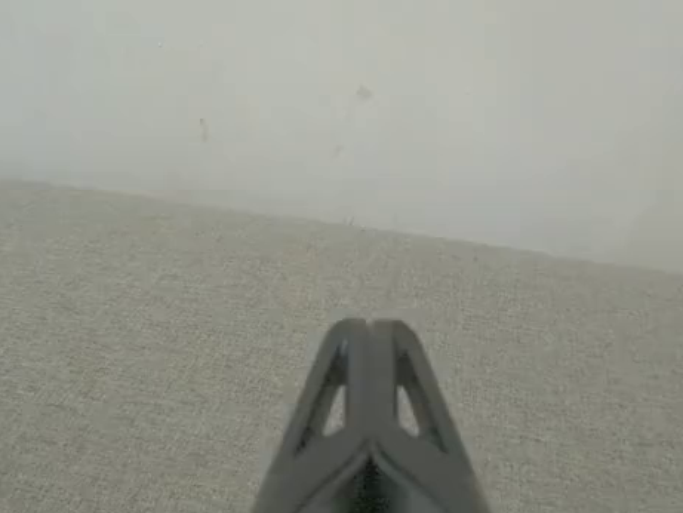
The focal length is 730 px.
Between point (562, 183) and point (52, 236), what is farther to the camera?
point (562, 183)

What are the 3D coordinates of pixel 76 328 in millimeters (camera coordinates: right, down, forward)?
(-122, 33, 342)

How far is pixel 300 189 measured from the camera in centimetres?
59.8

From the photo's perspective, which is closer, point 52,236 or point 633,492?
point 633,492

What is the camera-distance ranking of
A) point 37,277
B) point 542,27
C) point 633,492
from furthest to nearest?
point 542,27, point 37,277, point 633,492

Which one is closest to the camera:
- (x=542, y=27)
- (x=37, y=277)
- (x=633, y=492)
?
(x=633, y=492)

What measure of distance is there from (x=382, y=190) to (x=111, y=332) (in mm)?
290

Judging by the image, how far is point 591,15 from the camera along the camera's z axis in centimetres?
47.4

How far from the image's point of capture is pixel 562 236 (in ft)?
1.878

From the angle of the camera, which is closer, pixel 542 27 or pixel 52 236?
pixel 52 236

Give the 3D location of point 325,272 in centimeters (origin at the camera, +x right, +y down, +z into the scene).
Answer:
(-0.9, 0.9, 40.5)

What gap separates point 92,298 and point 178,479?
127mm

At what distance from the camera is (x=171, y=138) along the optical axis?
596 millimetres

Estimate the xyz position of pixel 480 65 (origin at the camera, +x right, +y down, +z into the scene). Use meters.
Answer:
(0.097, -0.134, 0.510)

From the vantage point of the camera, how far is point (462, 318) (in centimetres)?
37.7

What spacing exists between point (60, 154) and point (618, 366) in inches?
19.04

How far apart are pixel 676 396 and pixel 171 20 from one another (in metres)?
0.420

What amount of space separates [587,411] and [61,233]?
299mm

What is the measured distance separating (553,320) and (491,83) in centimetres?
20.4

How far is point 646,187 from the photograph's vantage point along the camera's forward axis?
1.754 feet

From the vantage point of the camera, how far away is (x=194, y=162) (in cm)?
60.3

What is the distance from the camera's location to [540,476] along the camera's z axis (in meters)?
0.287

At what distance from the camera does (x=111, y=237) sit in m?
0.422
